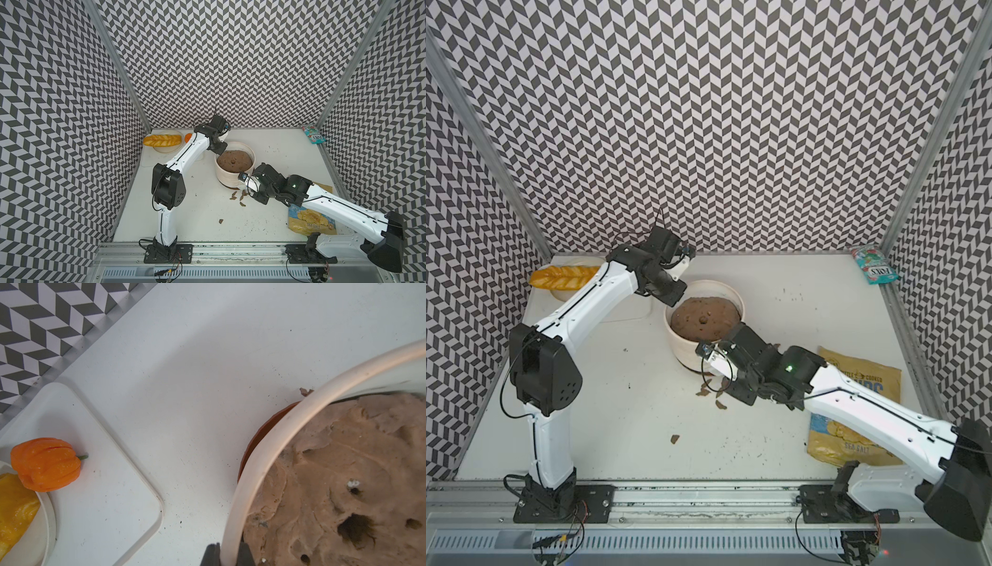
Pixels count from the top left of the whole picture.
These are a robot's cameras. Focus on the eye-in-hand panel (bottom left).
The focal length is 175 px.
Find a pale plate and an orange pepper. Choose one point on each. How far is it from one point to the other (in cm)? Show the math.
Pale plate: at (51, 526), depth ≈ 25.3 cm
Orange pepper: at (45, 466), depth ≈ 20.9 cm
Offset in the image plane ≈ 9.2 cm
Depth offset = 25.3 - 20.9 = 4.4 cm
Straight-line distance = √(offset in the image plane² + depth offset²) = √(9.2² + 4.4²) = 10.2 cm
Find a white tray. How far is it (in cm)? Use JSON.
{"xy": [108, 499], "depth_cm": 24.7}
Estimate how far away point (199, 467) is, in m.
0.228
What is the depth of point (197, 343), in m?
0.233
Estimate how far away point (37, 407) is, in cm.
27.0
